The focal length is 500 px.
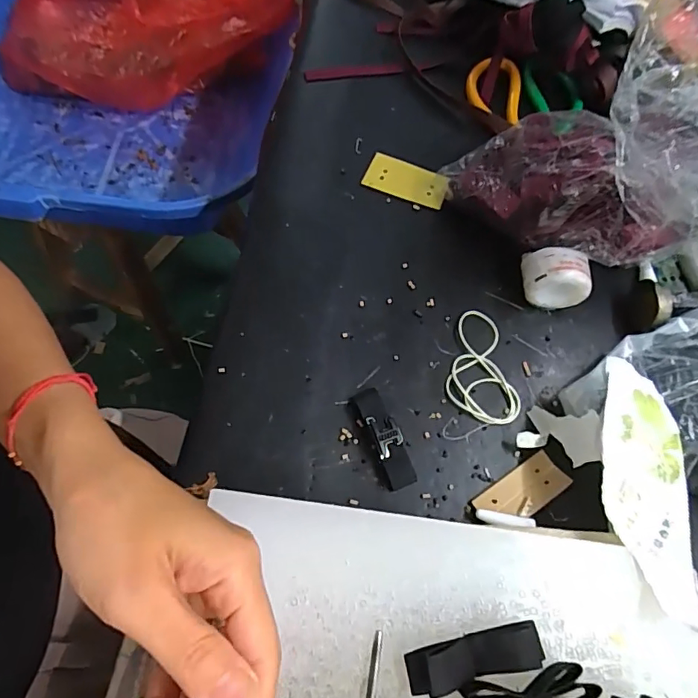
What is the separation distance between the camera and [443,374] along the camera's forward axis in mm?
350

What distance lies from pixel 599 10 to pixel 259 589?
0.474 metres

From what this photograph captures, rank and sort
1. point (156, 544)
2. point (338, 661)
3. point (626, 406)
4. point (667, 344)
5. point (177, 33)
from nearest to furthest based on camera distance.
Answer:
point (156, 544), point (338, 661), point (626, 406), point (667, 344), point (177, 33)

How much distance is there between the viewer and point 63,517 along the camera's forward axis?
18.0cm

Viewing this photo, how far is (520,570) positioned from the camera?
260mm

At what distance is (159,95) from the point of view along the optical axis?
0.753 meters

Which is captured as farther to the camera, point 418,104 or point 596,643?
point 418,104

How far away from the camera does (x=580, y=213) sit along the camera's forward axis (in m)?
0.334

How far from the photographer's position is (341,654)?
240mm

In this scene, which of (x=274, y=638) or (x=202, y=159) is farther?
(x=202, y=159)

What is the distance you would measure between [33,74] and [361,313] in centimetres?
70.0

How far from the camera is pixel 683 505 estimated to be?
27.7 centimetres

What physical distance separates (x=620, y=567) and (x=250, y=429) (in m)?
0.224

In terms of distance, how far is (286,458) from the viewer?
31.7 centimetres

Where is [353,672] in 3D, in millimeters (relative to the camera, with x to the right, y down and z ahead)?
(2, 153, 237)

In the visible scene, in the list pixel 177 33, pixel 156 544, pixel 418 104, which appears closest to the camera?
pixel 156 544

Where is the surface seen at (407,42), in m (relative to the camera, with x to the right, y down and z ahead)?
(0.056, -0.292, 0.477)

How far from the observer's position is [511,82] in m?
0.452

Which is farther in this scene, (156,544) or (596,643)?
(596,643)

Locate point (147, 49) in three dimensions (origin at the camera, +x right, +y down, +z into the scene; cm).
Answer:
(-27.7, -41.2, 69.0)

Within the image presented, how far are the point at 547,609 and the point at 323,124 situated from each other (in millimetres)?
381

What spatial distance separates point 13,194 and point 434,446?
0.475m

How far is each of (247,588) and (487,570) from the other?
13.3cm
